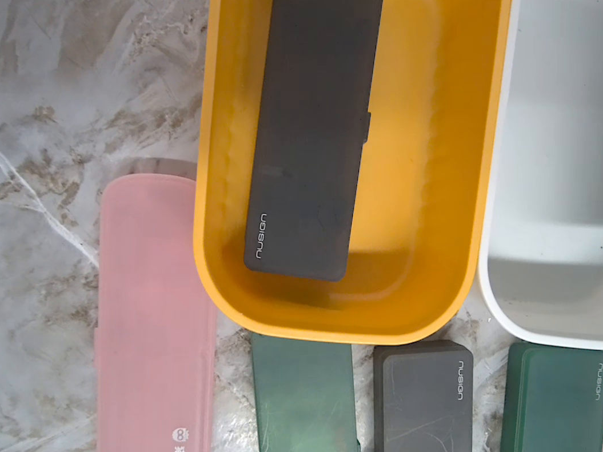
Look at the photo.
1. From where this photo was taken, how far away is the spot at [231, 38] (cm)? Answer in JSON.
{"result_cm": 23.6}
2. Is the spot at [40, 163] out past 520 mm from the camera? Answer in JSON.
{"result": false}
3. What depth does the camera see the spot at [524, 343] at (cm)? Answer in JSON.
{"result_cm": 28.5}
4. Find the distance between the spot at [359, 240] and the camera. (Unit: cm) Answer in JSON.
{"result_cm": 28.0}
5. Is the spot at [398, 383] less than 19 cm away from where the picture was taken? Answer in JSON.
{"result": false}
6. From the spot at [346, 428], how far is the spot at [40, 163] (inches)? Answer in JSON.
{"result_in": 10.4}
